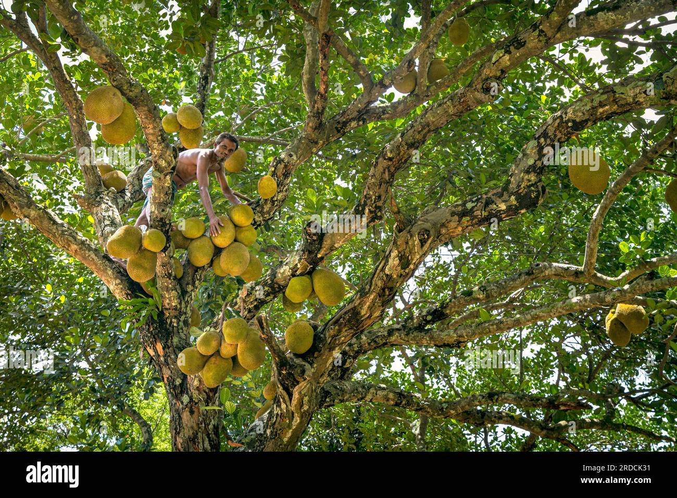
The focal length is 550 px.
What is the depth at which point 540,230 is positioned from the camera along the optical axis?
201 inches

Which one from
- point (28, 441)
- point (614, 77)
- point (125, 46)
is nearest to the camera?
point (614, 77)

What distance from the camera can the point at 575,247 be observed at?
4676 mm

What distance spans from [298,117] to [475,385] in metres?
3.83

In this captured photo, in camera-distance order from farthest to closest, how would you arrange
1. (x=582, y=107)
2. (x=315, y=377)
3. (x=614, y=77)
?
(x=614, y=77)
(x=315, y=377)
(x=582, y=107)

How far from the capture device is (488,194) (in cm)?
243

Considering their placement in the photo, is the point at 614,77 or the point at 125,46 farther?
the point at 125,46

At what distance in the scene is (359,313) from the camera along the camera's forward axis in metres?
2.60

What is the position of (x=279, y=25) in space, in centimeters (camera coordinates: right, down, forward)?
(-35, -133, 327)

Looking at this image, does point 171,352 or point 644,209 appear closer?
point 171,352

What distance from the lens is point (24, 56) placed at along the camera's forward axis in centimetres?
354

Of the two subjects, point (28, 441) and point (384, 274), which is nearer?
point (384, 274)

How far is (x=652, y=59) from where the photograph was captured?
10.1 feet

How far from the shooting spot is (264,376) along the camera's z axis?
563 centimetres

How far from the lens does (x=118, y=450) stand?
3.73 meters

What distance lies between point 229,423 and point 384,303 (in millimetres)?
3859

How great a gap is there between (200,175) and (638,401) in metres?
2.87

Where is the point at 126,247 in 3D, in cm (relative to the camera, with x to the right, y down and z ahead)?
(-106, -1, 273)

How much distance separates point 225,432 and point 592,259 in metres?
2.00

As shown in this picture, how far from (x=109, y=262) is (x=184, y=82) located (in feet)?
7.56

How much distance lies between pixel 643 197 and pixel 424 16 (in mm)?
3625

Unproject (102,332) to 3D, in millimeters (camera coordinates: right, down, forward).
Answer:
(-2079, 733, 4832)

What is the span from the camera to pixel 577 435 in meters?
5.89
